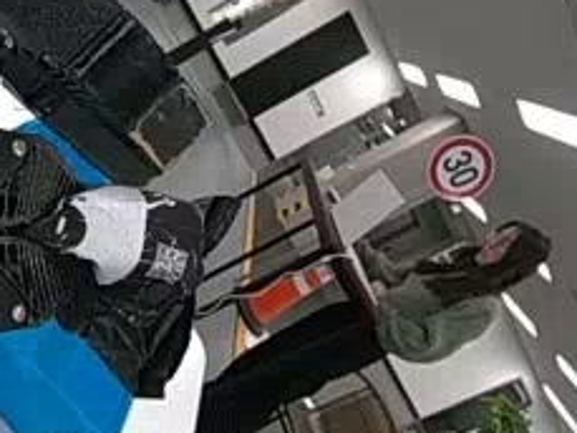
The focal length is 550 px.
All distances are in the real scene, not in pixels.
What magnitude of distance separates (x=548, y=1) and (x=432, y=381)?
4897 mm

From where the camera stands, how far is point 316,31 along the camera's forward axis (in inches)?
253.68

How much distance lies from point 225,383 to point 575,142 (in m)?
3.14

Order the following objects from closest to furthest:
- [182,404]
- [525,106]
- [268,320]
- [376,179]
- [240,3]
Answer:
[182,404], [376,179], [268,320], [525,106], [240,3]

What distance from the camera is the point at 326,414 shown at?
258.2 cm

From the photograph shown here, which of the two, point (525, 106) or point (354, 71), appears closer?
point (525, 106)

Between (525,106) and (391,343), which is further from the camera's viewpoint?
(525,106)

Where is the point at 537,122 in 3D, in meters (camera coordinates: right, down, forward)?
(1.910, -0.727, 4.327)

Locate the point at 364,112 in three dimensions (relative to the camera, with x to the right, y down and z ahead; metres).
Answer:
(0.890, -1.254, 6.656)

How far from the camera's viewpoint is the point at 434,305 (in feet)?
6.41

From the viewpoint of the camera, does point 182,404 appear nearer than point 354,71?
Yes

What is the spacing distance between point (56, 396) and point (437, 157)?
3.57 m

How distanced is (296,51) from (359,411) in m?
4.87

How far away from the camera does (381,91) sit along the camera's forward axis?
663.5 cm

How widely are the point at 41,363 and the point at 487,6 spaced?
4407 mm

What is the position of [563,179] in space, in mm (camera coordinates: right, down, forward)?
(2131, -283, 4384)

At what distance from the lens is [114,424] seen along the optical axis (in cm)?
41.3

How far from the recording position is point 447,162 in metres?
3.71

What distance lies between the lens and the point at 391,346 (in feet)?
6.10

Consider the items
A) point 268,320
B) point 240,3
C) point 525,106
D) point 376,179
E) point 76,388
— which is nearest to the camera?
point 76,388

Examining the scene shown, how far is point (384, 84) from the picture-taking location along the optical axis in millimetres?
6619

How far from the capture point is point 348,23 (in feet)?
21.16

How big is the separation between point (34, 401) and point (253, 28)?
6.47 m
